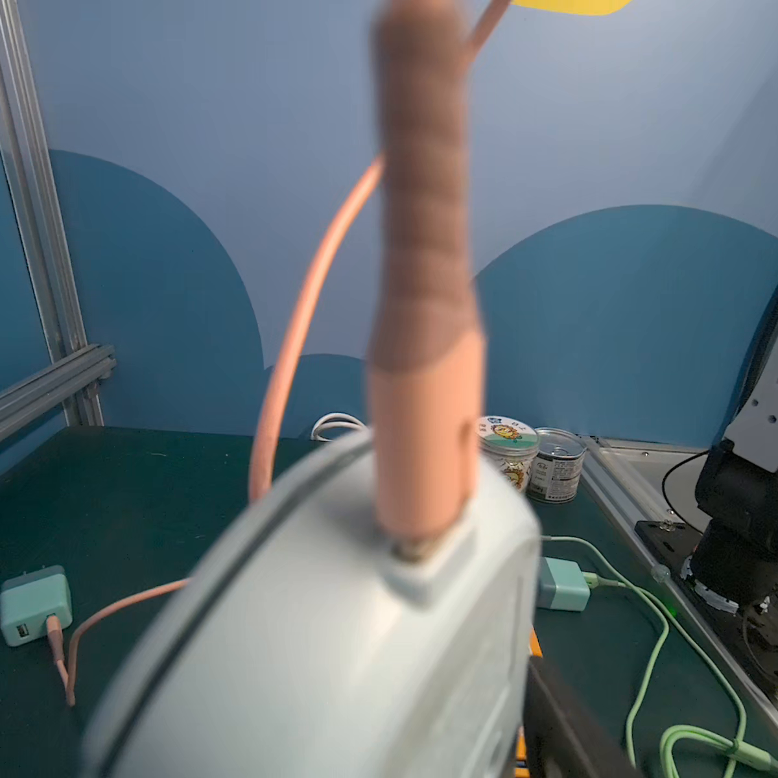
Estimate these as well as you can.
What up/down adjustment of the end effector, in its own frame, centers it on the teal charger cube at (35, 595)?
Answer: down by 16.1cm
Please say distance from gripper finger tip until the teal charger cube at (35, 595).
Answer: 34.6cm
